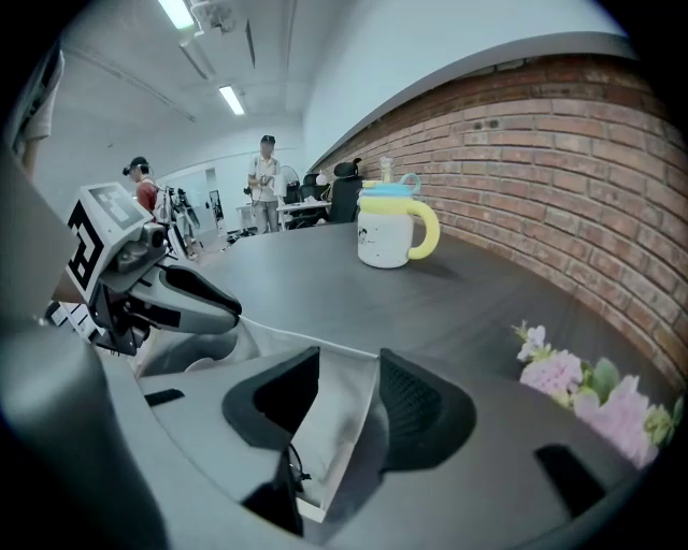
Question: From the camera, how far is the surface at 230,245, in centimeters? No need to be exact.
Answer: Roughly 310 centimeters.

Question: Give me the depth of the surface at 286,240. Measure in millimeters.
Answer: Roughly 546 millimeters.

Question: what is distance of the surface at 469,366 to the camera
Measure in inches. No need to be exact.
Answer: Roughly 5 inches.

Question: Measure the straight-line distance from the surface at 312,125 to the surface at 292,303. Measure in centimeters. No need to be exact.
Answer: Roughly 339 centimeters.

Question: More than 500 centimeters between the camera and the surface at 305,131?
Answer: No.

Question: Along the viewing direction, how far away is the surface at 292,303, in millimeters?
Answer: Roughly 241 millimeters.

